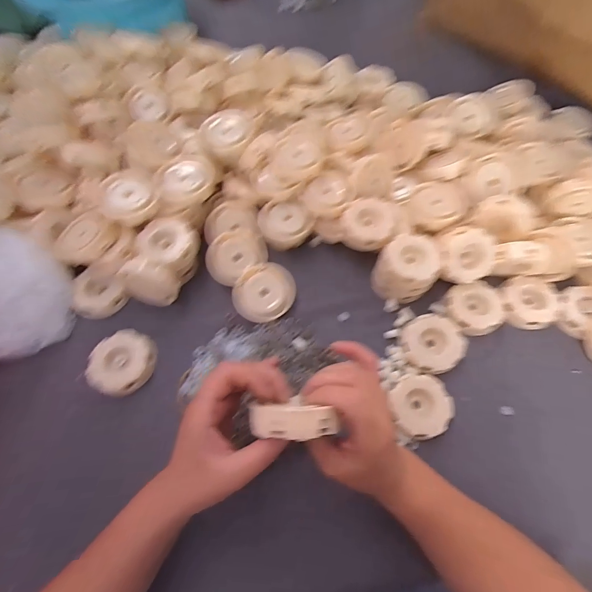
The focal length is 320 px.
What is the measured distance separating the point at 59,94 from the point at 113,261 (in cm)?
28.4

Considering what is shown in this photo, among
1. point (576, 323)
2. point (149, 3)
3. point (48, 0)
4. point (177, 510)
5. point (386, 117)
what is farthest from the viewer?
point (149, 3)

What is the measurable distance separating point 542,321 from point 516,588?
10.76 inches

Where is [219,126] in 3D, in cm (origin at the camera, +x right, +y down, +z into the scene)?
(-10.4, -23.0, 43.6)

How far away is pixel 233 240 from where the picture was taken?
16.20 inches

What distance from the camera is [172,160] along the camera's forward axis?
41.2 cm

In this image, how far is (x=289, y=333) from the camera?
0.39 m

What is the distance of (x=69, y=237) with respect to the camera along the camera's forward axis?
401mm

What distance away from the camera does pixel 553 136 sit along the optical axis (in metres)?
0.52

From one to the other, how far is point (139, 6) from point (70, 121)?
0.33 m

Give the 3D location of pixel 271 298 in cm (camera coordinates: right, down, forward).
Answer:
(-2.9, 0.3, 38.9)

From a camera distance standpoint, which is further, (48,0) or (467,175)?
(48,0)

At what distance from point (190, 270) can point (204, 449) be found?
0.24 meters

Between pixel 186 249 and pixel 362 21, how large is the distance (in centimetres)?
92.5

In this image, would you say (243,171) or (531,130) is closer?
(243,171)

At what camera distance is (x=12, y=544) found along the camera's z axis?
349 millimetres

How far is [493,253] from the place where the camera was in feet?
1.26

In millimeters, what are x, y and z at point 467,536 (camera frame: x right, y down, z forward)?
(138, 192, 257)

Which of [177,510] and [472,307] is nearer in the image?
[177,510]

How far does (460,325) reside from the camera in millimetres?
384

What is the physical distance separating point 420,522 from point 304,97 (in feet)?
1.84

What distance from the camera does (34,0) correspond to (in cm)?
52.4

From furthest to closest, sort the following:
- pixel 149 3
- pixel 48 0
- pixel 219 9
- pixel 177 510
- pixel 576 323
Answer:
pixel 219 9, pixel 149 3, pixel 48 0, pixel 576 323, pixel 177 510
